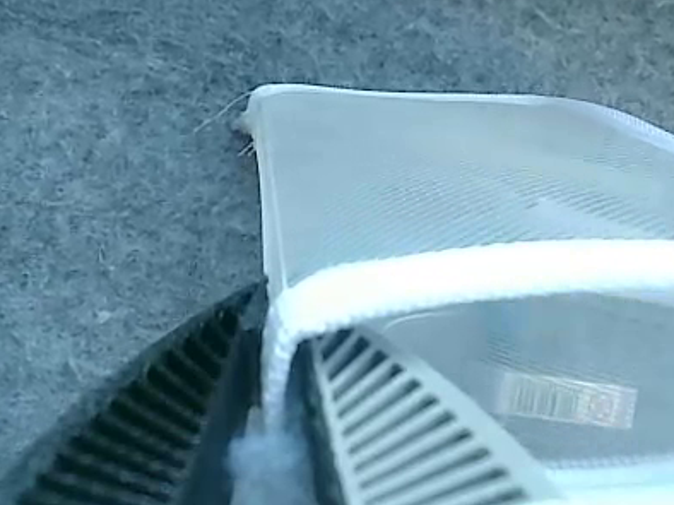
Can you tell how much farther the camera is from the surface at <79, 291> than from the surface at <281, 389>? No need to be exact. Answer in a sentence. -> The depth of the surface at <79, 291> minus the depth of the surface at <281, 389> comes out to 16 centimetres.
